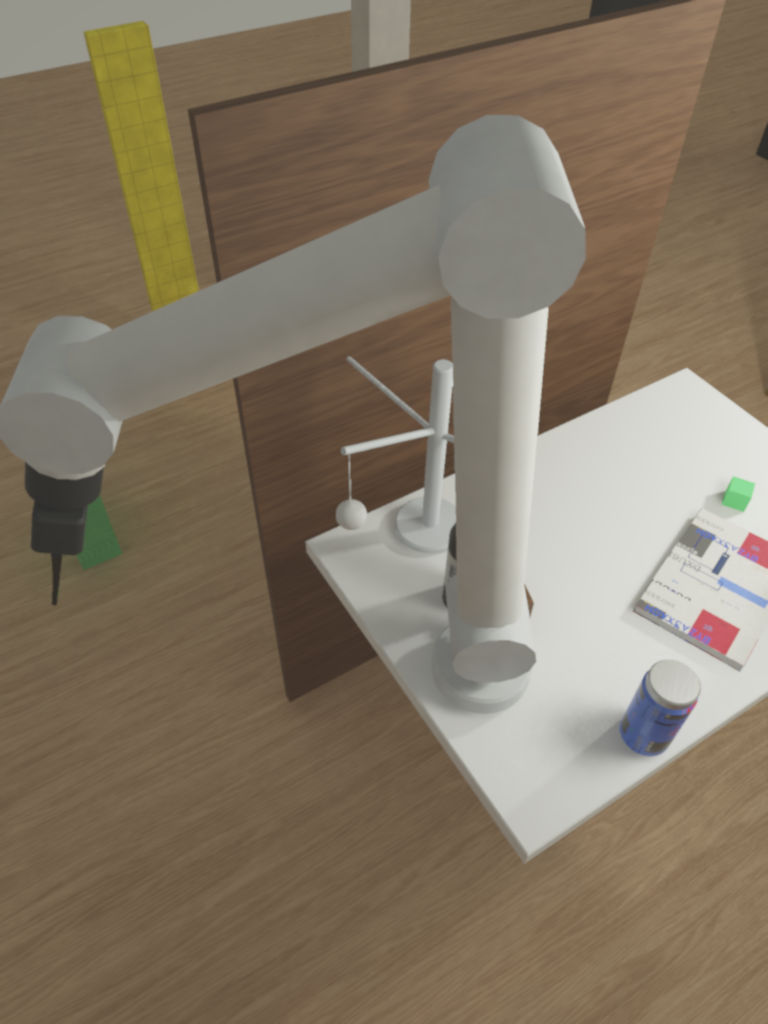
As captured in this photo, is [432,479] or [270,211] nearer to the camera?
[270,211]

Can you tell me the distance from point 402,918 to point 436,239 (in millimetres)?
1408

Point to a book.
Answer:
(712, 590)

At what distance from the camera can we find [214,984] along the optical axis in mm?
1480

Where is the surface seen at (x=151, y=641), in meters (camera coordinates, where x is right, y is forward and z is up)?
(-0.571, 1.960, -0.318)

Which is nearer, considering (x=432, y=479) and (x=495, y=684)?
(x=495, y=684)

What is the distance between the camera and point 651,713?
2.981 ft

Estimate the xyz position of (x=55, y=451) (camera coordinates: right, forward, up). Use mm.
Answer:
(-293, 712, 54)

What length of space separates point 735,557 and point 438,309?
1.909ft

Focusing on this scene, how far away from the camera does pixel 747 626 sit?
108.6 cm

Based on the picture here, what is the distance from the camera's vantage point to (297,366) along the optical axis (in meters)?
1.174

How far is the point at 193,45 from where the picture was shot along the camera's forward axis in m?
4.519

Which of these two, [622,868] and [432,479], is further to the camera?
[622,868]

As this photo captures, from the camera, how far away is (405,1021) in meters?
1.445

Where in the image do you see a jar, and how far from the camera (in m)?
(660, 707), 0.895 m

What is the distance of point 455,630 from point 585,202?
0.754m

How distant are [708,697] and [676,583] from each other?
170 millimetres

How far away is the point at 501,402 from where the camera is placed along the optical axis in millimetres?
653

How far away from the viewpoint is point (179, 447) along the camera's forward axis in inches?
94.64
